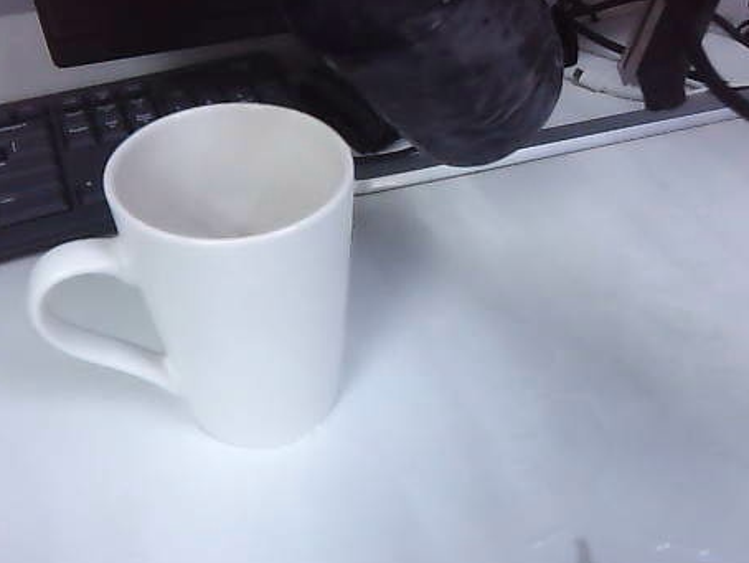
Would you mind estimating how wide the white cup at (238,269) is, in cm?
10.3 centimeters
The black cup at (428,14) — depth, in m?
0.229 meters
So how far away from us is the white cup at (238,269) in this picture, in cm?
24.2 centimeters
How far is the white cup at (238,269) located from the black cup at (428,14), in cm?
9.9 centimeters
